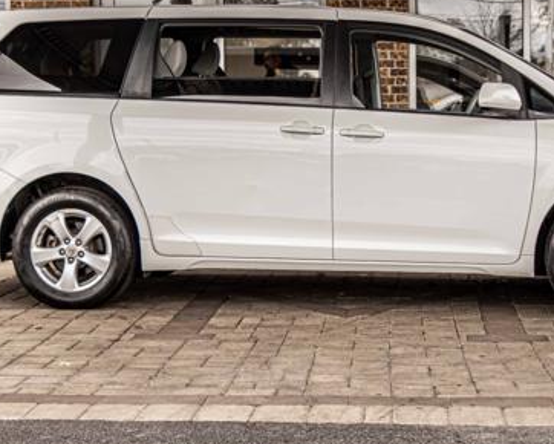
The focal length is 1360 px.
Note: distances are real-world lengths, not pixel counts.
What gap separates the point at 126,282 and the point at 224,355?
1.62m

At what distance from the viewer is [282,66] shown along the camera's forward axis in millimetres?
8935

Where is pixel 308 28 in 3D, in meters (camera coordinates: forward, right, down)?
(8.95, 0.21, -1.28)

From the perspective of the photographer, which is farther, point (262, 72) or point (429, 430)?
point (262, 72)

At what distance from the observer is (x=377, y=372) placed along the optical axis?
7011 millimetres

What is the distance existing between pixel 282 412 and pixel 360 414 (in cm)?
35

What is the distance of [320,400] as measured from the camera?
6.41m

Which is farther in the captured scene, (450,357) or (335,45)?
(335,45)

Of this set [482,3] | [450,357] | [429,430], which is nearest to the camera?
[429,430]

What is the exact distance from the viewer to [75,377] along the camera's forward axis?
7.05 m

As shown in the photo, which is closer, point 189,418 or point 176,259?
point 189,418

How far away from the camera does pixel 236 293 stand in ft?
32.0

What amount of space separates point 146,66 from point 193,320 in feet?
5.61

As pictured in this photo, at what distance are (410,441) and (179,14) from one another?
4.30 meters

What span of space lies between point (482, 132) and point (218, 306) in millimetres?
2127

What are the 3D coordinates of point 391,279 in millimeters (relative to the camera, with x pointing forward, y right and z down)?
(10341, 868, 437)

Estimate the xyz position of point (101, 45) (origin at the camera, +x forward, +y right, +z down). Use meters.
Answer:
(9.05, -1.16, -1.17)

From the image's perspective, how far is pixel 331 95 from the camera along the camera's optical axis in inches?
345

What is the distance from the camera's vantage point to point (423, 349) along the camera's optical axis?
24.9 ft

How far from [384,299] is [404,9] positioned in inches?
160

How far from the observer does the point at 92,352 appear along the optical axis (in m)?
7.66

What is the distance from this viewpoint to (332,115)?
28.5 ft

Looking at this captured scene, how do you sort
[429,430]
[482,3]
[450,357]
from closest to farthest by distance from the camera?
[429,430] → [450,357] → [482,3]
